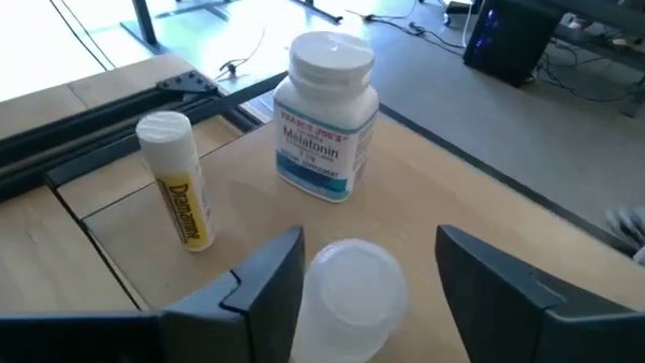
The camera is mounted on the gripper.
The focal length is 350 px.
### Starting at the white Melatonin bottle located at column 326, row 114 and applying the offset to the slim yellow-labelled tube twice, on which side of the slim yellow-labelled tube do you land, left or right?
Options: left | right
left

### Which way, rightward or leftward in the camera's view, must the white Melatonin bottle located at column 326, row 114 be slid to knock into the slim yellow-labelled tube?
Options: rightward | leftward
leftward

